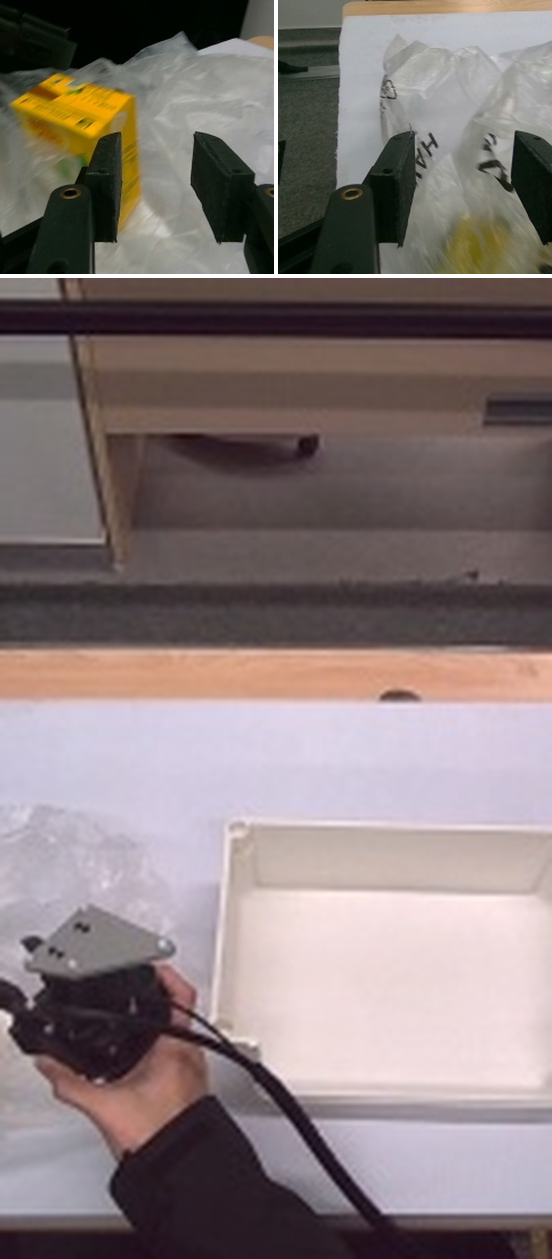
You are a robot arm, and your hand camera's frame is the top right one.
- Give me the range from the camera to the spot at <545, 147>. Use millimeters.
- I'd say 85 mm.
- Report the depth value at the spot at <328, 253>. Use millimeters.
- Around 50 mm.
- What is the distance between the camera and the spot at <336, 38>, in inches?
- It's 55.8 in away.
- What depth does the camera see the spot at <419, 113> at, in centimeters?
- I'd say 19.7 cm.
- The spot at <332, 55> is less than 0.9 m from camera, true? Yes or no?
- No
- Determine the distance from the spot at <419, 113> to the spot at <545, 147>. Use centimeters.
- ~12.2 cm
